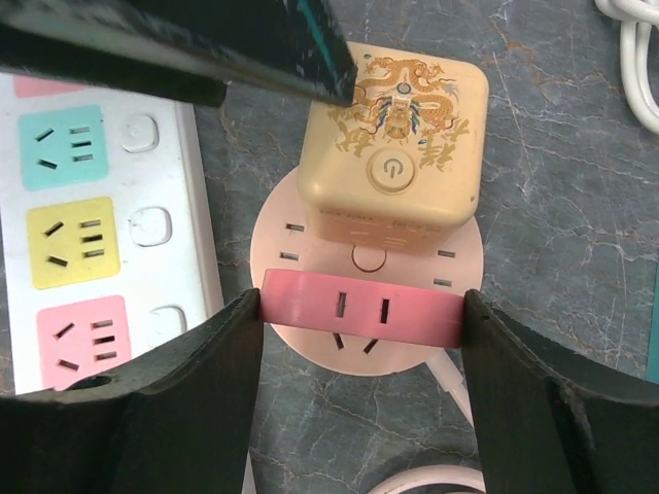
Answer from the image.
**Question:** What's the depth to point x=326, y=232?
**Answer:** The camera is 16.9 cm from point x=326, y=232.

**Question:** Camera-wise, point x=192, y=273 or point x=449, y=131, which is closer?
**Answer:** Point x=449, y=131 sits closer.

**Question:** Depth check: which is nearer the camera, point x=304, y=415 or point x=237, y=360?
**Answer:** Point x=237, y=360 is the nearer one.

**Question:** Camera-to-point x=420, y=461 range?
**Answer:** Close to 20.1 cm.

